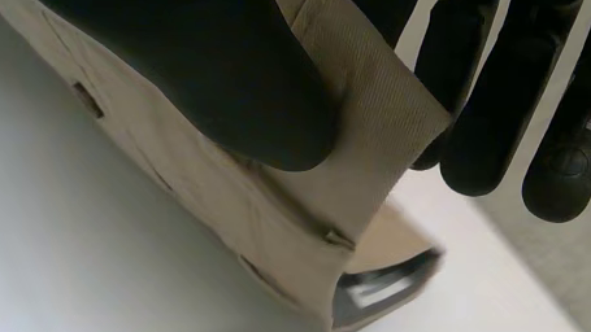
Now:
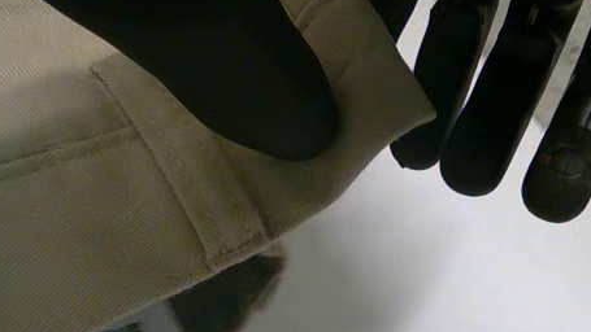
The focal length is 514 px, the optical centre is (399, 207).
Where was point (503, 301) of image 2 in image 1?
out of view
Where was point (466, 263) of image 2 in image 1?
out of view
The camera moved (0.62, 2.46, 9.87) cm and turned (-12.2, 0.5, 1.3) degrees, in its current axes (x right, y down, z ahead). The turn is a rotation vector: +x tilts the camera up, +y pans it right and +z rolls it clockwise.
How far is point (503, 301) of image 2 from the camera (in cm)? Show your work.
Match in image 1: out of view, so can't triangulate
Depth ≈ 38.3 cm
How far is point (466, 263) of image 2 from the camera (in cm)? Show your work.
Match in image 1: out of view, so can't triangulate
Depth ≈ 37.9 cm
